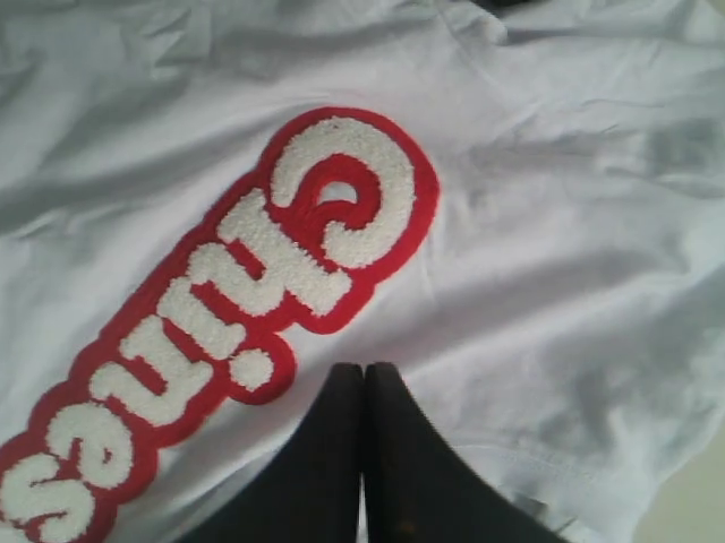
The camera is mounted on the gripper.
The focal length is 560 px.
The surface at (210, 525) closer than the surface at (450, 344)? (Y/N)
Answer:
Y
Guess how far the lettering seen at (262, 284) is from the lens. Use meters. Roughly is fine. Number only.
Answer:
0.25
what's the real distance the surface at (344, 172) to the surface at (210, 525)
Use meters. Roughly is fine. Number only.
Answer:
0.20
